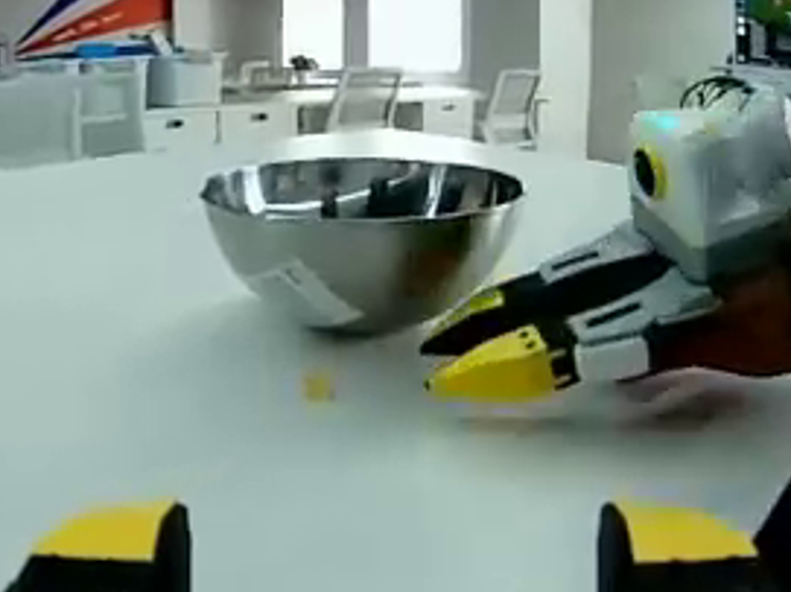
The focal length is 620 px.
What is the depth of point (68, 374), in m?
0.307
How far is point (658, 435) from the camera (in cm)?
26.2
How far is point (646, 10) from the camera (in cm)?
464.8
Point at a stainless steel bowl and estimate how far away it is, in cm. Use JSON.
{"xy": [354, 246], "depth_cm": 30.0}
